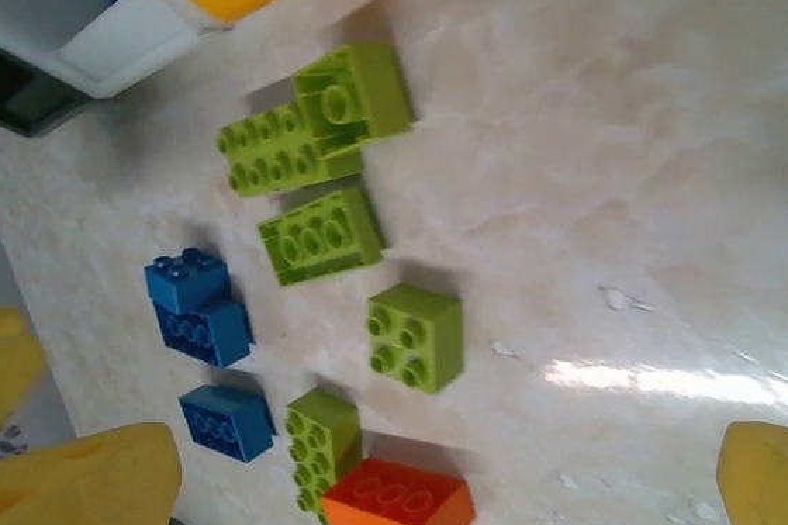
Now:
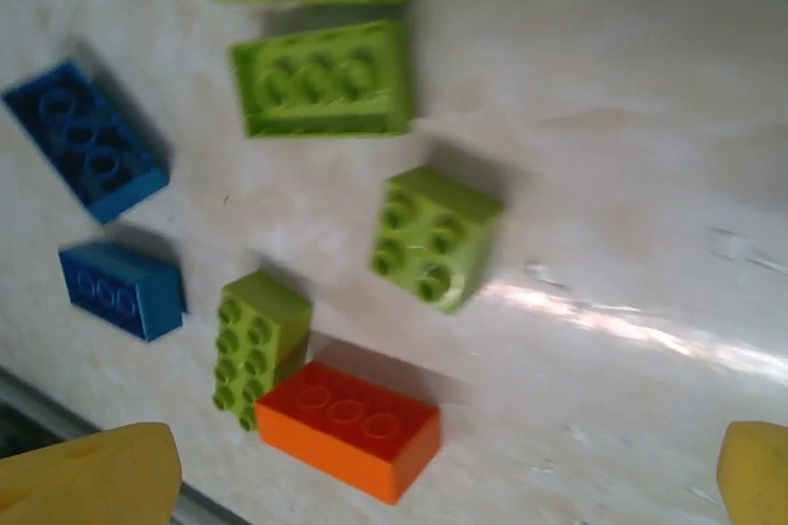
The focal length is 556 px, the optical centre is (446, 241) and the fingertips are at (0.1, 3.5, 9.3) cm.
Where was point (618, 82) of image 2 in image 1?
[502, 195]
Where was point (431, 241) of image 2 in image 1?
[403, 340]
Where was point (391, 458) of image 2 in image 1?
out of view
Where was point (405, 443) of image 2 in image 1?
[434, 512]
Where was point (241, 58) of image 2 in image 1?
[267, 232]
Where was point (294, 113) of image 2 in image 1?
[308, 262]
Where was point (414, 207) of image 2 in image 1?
[388, 316]
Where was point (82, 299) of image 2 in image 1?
[199, 436]
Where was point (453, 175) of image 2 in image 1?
[421, 284]
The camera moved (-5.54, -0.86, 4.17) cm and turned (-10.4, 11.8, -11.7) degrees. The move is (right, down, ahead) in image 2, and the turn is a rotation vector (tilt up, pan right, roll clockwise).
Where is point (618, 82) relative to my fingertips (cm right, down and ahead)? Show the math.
In image 1: (502, 195)
Lens distortion: small
With the camera's turn undone = (502, 195) rotated by (10.4, -11.8, 11.7) degrees = (407, 92)
Shift in x = 407 - 618 = -211 px
Pixels from centre = 407 - 446 = -39 px
Depth = (focal length * move right - pixels from centre * move ahead) / shift = (556 * (-5.54) - (-39) * 4.17) / (-211) = (-3080.24 - (-162.63)) / (-211) = -2917.61 / (-211) = 13.8 cm
Right of the camera = (x - centre x) * depth / focal length = (618 - 446) * 13.8 / 556 = 4.3 cm
Down from the camera = (y - centre y) * depth / focal length = (82 - 241) * 13.8 / 556 = -3.9 cm
From the fingertips = (right, down, depth) - fingertips = (4.3, -3.9, 13.8) - (0.1, 3.5, 9.3) = (4.2, -7.4, 4.5) cm
Between the fingers? no
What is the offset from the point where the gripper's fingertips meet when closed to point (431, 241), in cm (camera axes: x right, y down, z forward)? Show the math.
In image 1: (403, 340)
Lens distortion: small
With the camera's turn undone = (403, 340) rotated by (10.4, -11.8, 11.7) degrees = (277, 217)
Shift in x = 277 - 431 = -154 px
Pixels from centre = 277 - 446 = -169 px
Depth = (focal length * move right - pixels from centre * move ahead) / shift = (556 * (-5.54) - (-169) * 4.17) / (-154) = (-3080.24 - (-704.73)) / (-154) = -2375.51 / (-154) = 15.4 cm
Right of the camera = (x - centre x) * depth / focal length = (431 - 446) * 15.4 / 556 = -0.4 cm
Down from the camera = (y - centre y) * depth / focal length = (241 - 241) * 15.4 / 556 = 0.0 cm
From the fingertips = (right, down, depth) - fingertips = (-0.4, 0.0, 15.4) - (0.1, 3.5, 9.3) = (-0.5, -3.5, 6.1) cm
Between the fingers? no
